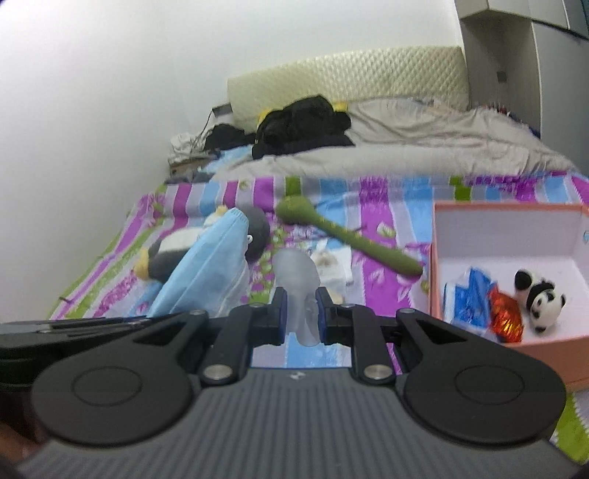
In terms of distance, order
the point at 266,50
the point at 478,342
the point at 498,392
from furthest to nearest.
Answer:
the point at 266,50, the point at 478,342, the point at 498,392

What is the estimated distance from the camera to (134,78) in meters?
1.402

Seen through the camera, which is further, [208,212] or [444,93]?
[444,93]

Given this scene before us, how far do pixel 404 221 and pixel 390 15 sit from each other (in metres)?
1.825

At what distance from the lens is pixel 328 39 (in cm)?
165.4

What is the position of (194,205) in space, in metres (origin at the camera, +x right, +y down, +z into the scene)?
(-0.351, -0.086, 0.879)

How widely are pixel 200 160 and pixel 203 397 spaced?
1927 mm

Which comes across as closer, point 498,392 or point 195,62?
point 498,392

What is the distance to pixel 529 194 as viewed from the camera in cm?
54.7

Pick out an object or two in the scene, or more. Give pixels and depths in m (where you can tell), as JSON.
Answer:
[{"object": "green plush stick", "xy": [350, 236], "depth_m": 0.570}, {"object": "pink box", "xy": [435, 258]}, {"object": "small panda plush", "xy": [540, 299]}, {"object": "blue packet", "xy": [468, 299], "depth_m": 0.306}]

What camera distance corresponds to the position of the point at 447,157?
2.253 feet

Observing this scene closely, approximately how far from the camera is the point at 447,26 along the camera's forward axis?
4.575 ft

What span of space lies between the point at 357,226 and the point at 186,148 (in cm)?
166.3

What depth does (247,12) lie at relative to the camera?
5.294ft

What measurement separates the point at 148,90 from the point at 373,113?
1.566 meters

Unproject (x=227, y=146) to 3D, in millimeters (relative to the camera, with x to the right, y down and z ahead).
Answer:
(-506, -600, 1857)

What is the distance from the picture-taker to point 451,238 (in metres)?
0.447

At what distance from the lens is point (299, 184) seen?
79.1 cm
